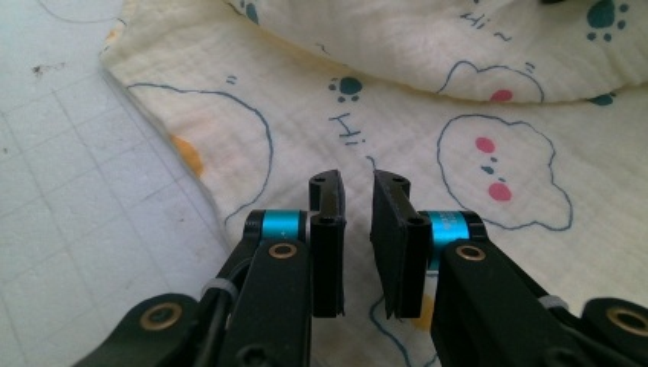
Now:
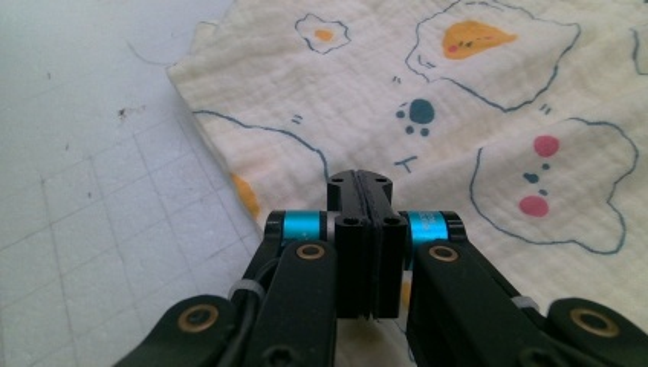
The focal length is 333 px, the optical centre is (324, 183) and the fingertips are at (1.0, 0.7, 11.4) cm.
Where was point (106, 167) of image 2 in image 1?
[22, 123]
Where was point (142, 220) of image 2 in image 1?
[70, 171]
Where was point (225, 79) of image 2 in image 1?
[155, 54]
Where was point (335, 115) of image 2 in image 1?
[268, 73]
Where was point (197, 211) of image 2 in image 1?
[130, 159]
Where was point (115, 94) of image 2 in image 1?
[27, 51]
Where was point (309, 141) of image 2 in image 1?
[246, 100]
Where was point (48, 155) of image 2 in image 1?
out of view
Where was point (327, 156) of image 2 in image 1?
[266, 116]
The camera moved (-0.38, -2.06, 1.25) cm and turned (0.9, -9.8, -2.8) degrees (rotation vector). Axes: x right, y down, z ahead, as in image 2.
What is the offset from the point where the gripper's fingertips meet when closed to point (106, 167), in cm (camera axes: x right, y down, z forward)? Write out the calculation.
In image 1: (22, 123)
Lens distortion: small
Corrected for the turn = (22, 123) rotated by (-0.9, 9.8, 2.8) degrees = (116, 124)
Shift in y = 124 - 167 = -43 px
Pixels from centre = 124 - 183 = -59 px
Depth = (focal length * move down - pixels from centre * move ahead) / shift = (333 * (-2.06) - (-59) * 1.25) / (-43) = (-685.98 - (-73.75)) / (-43) = -612.23 / (-43) = 14.2 cm
Right of the camera = (x - centre x) * depth / focal length = (106 - 324) * 14.2 / 333 = -9.3 cm
Down from the camera = (y - centre y) * depth / focal length = (167 - 183) * 14.2 / 333 = -0.7 cm
From the fingertips = (right, down, depth) - fingertips = (-9.3, -0.7, 14.2) - (1.0, 0.7, 11.4) = (-10.3, -1.4, 2.8) cm
Between the fingers? no
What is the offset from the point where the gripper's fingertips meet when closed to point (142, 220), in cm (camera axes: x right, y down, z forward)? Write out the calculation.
In image 1: (70, 171)
Lens distortion: small
Corrected for the turn = (70, 171) rotated by (-0.9, 9.8, 2.8) degrees = (151, 167)
Shift in y = 167 - 220 = -53 px
Pixels from centre = 167 - 183 = -16 px
Depth = (focal length * move down - pixels from centre * move ahead) / shift = (333 * (-2.06) - (-16) * 1.25) / (-53) = (-685.98 - (-20)) / (-53) = -665.98 / (-53) = 12.6 cm
Right of the camera = (x - centre x) * depth / focal length = (142 - 324) * 12.6 / 333 = -6.9 cm
Down from the camera = (y - centre y) * depth / focal length = (220 - 183) * 12.6 / 333 = 1.4 cm
From the fingertips = (right, down, depth) - fingertips = (-6.9, 1.4, 12.6) - (1.0, 0.7, 11.4) = (-7.9, 0.7, 1.2) cm
Between the fingers? no
